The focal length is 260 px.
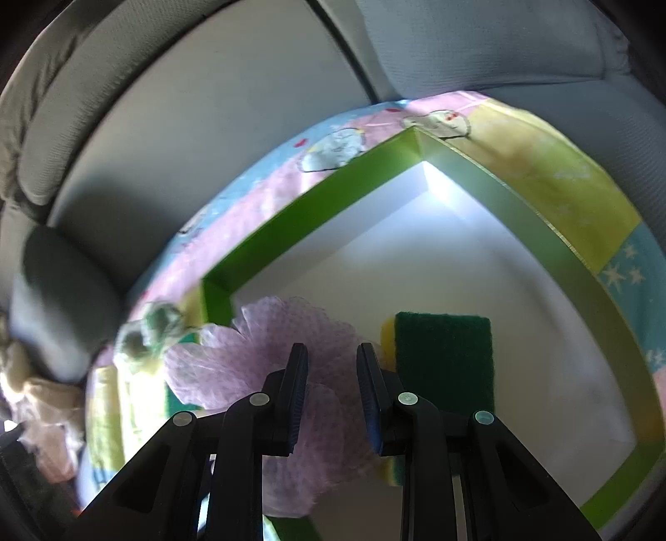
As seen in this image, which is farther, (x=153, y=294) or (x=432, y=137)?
(x=153, y=294)

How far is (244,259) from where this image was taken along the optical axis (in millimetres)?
186

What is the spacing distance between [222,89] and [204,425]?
19.17 inches

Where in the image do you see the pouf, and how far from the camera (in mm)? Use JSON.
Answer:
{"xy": [266, 346], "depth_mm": 122}

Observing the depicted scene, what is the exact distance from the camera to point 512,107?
20.0 cm

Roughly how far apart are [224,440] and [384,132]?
35.1 cm

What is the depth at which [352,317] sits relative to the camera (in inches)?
7.69

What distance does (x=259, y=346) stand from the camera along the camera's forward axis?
12.2cm

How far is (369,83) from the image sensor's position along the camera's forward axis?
375 mm

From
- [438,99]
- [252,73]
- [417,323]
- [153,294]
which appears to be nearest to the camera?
[417,323]

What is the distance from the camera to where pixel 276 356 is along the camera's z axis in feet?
0.392

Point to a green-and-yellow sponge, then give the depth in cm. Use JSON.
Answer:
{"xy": [443, 358], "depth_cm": 11.6}

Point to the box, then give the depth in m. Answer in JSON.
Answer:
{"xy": [291, 233], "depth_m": 0.188}

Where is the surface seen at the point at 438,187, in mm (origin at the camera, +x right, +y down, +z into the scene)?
(92, -84, 194)

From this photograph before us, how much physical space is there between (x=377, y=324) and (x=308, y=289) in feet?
0.225

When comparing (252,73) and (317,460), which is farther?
(252,73)

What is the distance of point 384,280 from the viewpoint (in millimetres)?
196

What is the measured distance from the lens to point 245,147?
40.7 centimetres

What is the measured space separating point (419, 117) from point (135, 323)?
526 millimetres

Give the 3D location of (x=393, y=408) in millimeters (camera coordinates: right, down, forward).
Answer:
(20, 40, 75)
